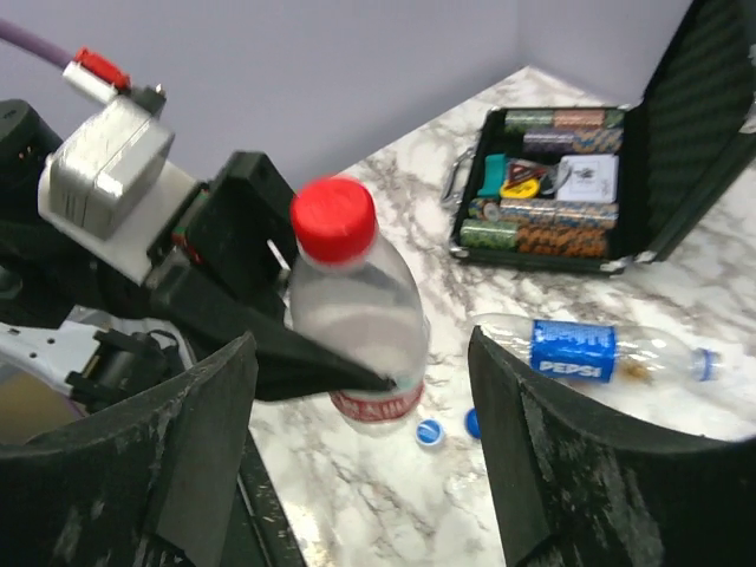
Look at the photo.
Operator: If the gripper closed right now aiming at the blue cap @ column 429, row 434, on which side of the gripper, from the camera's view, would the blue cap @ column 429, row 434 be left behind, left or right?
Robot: right
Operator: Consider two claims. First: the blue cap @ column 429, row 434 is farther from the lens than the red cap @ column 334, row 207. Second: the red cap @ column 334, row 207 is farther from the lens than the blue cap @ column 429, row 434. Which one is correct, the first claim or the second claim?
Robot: the first claim
